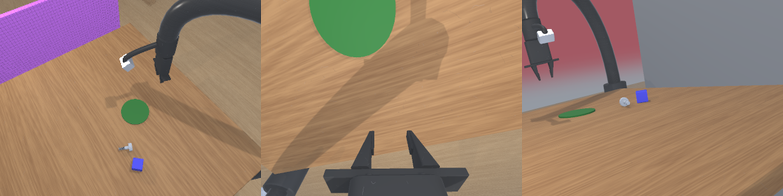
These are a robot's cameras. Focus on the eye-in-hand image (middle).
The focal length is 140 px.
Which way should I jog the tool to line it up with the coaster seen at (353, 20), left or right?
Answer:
left
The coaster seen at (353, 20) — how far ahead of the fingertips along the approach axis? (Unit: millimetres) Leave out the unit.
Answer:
102
